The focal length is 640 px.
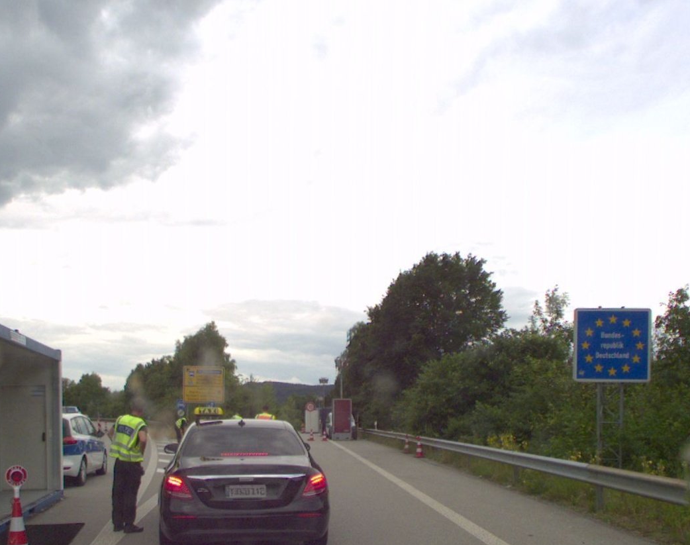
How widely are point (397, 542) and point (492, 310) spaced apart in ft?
122

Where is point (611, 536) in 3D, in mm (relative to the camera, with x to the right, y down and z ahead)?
(3247, 3194, 7886)

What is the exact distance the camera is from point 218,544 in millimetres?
5707

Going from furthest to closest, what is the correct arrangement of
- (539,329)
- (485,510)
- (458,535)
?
(539,329) > (485,510) > (458,535)

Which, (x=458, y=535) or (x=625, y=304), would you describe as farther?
(x=625, y=304)

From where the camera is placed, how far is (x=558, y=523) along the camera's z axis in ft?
28.9

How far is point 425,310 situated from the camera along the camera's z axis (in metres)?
44.8

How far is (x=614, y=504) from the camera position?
986cm

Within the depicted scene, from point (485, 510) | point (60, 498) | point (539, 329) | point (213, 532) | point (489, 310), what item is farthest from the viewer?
point (489, 310)

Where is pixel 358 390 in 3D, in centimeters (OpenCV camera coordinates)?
(116, 1096, 6032)

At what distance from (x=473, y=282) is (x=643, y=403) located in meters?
28.8

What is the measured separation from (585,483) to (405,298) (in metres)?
31.4

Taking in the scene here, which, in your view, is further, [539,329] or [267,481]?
[539,329]

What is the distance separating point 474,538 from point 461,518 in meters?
1.52

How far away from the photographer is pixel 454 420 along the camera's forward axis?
22666 mm

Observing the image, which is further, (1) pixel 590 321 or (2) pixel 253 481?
(1) pixel 590 321

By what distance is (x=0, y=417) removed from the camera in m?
11.2

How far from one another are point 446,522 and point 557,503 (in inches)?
122

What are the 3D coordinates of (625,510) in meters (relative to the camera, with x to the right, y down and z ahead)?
(4.15, 3.51, 9.70)

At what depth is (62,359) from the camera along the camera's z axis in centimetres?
1178

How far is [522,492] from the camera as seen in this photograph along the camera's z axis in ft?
41.3

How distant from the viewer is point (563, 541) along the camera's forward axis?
7507 millimetres

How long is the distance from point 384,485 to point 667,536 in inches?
254
